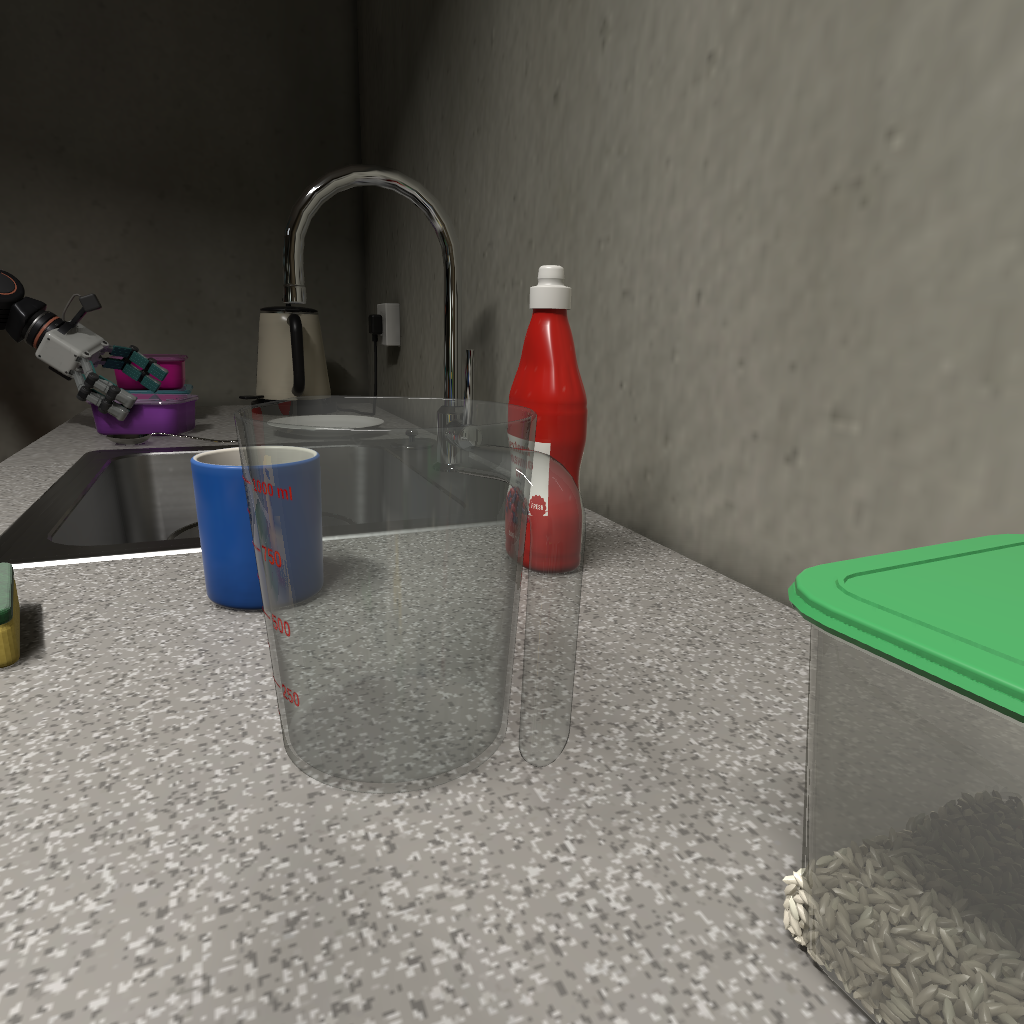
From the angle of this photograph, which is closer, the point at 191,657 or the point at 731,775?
the point at 731,775

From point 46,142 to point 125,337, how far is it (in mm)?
393

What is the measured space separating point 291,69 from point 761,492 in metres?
1.562

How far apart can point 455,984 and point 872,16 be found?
0.497m

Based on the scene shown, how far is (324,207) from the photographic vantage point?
1.610 meters

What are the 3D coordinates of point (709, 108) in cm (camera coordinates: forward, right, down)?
(50.6, 14.6, -29.8)

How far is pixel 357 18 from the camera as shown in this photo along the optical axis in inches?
60.64

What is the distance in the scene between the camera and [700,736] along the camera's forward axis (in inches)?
12.36

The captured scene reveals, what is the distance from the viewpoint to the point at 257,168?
5.047ft

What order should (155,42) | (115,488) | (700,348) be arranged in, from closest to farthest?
(700,348) → (115,488) → (155,42)

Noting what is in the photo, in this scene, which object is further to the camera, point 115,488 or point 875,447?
point 115,488

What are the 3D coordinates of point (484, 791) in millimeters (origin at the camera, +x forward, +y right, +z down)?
(273, -11, 111)

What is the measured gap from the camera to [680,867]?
236 mm

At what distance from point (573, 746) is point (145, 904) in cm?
16.9

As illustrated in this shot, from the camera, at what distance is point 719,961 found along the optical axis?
0.201 meters

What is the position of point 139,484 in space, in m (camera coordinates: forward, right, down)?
(0.970, -0.527, -0.039)

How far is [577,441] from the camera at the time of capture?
1.633 ft

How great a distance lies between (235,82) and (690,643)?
1.634 metres

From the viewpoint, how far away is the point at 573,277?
715 millimetres

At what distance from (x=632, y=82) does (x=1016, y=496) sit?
46.9cm

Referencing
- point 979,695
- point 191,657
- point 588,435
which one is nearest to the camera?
point 979,695

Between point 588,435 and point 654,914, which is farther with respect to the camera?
point 588,435

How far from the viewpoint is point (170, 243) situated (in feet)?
4.950
